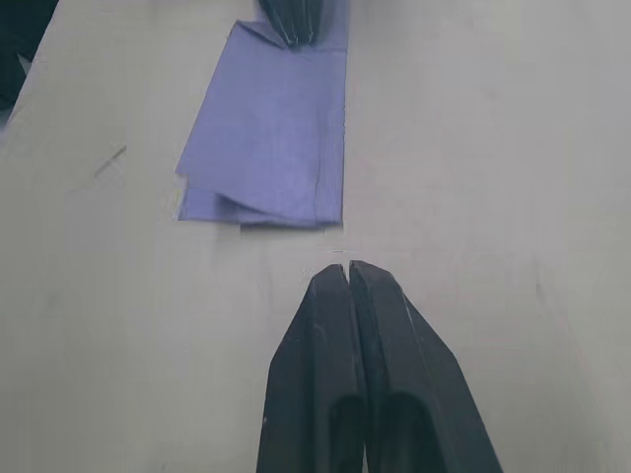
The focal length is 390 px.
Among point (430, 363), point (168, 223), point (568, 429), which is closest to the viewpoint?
point (430, 363)

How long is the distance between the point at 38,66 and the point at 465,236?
174 millimetres

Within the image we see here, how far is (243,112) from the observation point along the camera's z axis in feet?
0.442

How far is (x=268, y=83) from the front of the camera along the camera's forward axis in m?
0.140

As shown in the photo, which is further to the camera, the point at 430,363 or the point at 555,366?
the point at 555,366

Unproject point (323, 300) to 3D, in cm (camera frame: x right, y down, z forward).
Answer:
(0.2, 1.3, 7.5)

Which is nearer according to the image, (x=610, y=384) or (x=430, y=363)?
(x=430, y=363)

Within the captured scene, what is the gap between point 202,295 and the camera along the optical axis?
0.110 m

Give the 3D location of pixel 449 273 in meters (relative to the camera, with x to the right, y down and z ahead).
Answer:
(0.038, 0.011, 0.109)

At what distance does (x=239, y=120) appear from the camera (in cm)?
13.3

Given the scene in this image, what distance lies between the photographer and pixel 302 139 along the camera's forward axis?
0.420ft

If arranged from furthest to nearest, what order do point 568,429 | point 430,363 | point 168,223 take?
point 168,223 → point 568,429 → point 430,363

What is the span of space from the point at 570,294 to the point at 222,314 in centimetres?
9.6

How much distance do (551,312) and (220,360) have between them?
0.292 ft

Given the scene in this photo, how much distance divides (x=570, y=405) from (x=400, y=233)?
0.060 m

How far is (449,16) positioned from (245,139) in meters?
0.102

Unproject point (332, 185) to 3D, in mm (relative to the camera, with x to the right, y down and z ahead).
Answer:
(6, -15, 121)

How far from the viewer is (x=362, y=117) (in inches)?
5.38

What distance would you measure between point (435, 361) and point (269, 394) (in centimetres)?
2.8

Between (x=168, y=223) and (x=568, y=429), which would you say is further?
(x=168, y=223)

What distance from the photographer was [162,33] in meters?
0.160

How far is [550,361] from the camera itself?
0.320ft

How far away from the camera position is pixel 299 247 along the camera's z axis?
0.113 m
